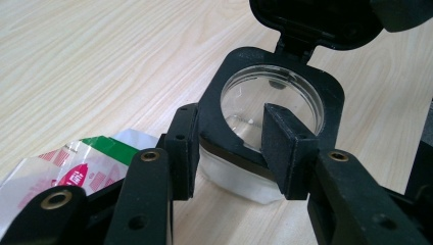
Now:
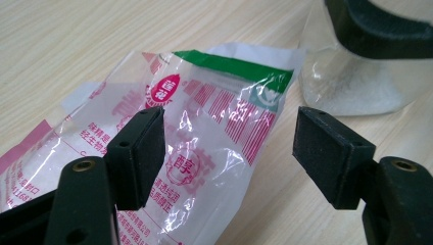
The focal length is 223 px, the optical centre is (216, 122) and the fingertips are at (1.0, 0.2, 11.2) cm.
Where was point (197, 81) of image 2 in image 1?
[103, 173]
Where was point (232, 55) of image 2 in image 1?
[135, 145]
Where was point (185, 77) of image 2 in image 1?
[92, 168]
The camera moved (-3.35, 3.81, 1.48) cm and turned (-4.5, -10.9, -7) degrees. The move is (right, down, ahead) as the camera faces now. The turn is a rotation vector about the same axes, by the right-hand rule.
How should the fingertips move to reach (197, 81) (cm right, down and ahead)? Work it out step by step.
Match in image 1: (103, 173)
Lens distortion: small
Without the rotation = (103, 173) rotated by (4.5, 10.9, 7) degrees = (149, 141)
Shift in y = 141 - 81 = 60 px
Pixels from centre = 141 - 122 = 19 px
Depth = (focal length * move down - pixels from centre * move ahead) / shift = (223 * 3.81 - 19 * 1.48) / 60 = (849.63 - 28.12) / 60 = 821.51 / 60 = 13.7 cm
Right of the camera = (x - centre x) * depth / focal length = (197 - 216) * 13.7 / 223 = -1.2 cm
Down from the camera = (y - centre y) * depth / focal length = (81 - 122) * 13.7 / 223 = -2.5 cm
Offset = (right, down, depth) - fingertips = (-1.2, -2.5, 13.7) - (1.0, 0.2, 11.2) = (-2.2, -2.7, 2.5) cm
Is that point where the fingertips would close? no
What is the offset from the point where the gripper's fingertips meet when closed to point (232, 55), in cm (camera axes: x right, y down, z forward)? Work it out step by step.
Match in image 1: (135, 145)
Lens distortion: small
Without the rotation = (135, 145) rotated by (4.5, 10.9, 7) degrees = (180, 120)
Shift in y = 120 - 55 = 65 px
Pixels from centre = 120 - 122 = -2 px
Depth = (focal length * move down - pixels from centre * move ahead) / shift = (223 * 3.81 - (-2) * 1.48) / 65 = (849.63 - (-2.96)) / 65 = 852.59 / 65 = 13.1 cm
Right of the camera = (x - centre x) * depth / focal length = (232 - 216) * 13.1 / 223 = 0.9 cm
Down from the camera = (y - centre y) * depth / focal length = (55 - 122) * 13.1 / 223 = -3.9 cm
Offset = (right, down, depth) - fingertips = (0.9, -3.9, 13.1) - (1.0, 0.2, 11.2) = (-0.1, -4.1, 1.9) cm
Is that point where the fingertips would close? no
